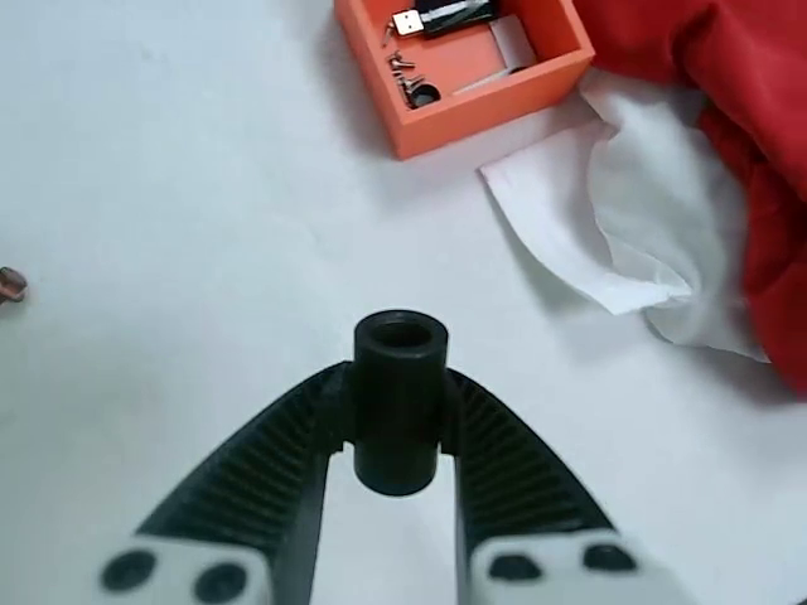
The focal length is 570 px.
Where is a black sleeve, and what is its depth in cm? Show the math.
Pixel: (400, 441)
Endpoints: (398, 496), (402, 310)
Size in the image = sqrt((402 - 398)**2 + (496 - 310)**2) = 186 px
Physical size ~ 4.6 cm
Depth = focal length * physical size / size in the image = 570 * 4.6 / 186 = 14.1 cm
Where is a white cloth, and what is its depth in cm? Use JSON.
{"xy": [618, 227], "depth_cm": 28.4}
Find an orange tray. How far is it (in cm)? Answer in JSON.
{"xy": [505, 95], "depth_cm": 27.3}
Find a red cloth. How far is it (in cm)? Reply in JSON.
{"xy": [719, 126], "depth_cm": 25.0}
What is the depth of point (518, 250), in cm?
30.6
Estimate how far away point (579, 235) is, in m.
0.306
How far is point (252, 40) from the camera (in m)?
0.310
